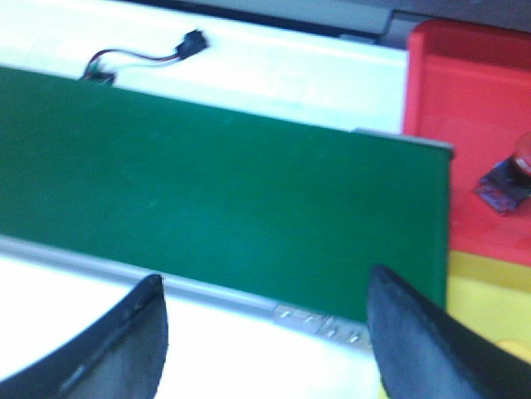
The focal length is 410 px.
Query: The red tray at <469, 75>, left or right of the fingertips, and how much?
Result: 216 mm right
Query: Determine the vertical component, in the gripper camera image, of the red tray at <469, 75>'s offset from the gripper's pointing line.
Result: 31 mm up
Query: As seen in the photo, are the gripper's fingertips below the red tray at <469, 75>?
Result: yes
